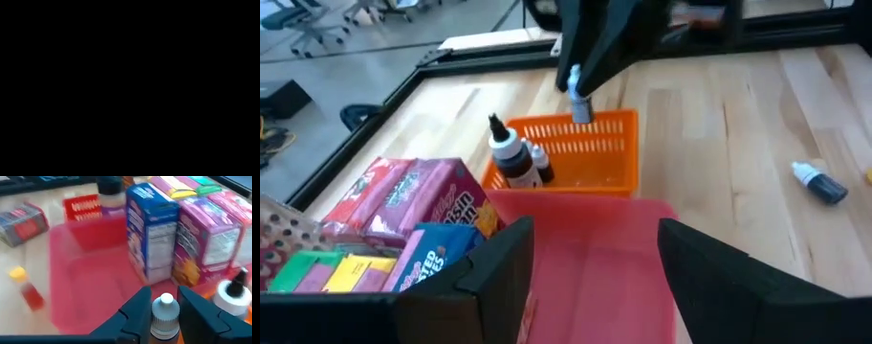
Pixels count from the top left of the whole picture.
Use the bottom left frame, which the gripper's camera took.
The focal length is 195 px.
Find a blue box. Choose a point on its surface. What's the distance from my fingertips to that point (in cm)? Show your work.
Where the fingertips would meet: pixel (168, 296), depth: about 10.9 cm
Blue box: pixel (149, 230), depth: about 22.0 cm
Forward = object depth - fingertip depth = 22.0 - 10.9 = 11.1 cm
Right of the fingertips: about -1.1 cm
Down from the fingertips: about -5.4 cm
Distance = sqrt(forward^2 + right^2 + down^2) = sqrt(11.1^2 + (-1.1)^2 + (-5.4)^2) = 12.4 cm
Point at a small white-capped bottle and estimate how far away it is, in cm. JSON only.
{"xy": [164, 317], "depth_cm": 9.0}
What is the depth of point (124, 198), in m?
0.326
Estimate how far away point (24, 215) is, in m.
0.361
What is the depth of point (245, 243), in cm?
20.9
